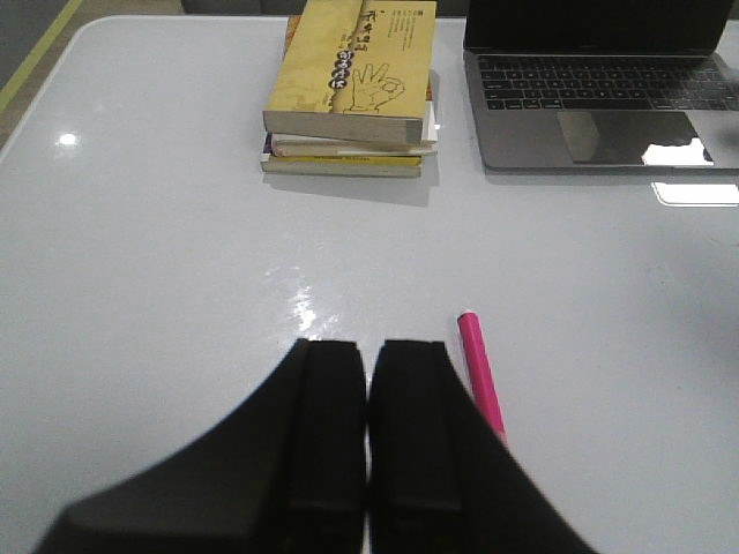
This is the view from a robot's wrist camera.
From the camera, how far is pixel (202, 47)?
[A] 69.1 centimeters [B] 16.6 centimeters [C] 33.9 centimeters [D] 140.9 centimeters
A
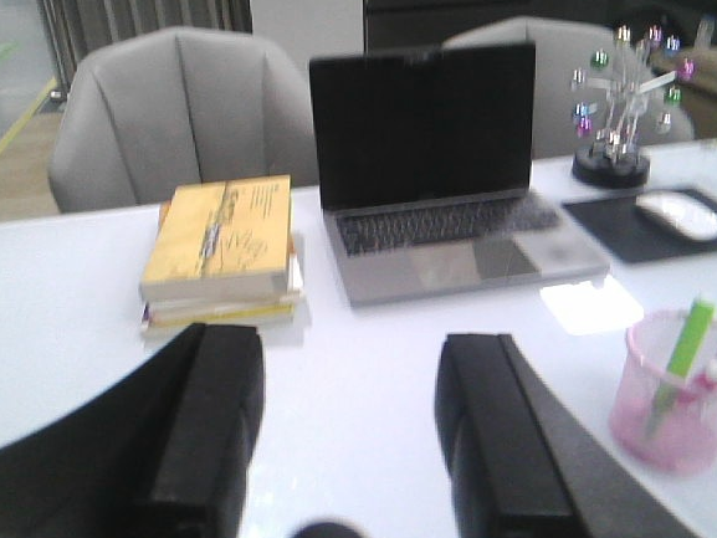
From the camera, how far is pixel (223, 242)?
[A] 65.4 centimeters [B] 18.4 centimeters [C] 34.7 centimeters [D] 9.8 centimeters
A
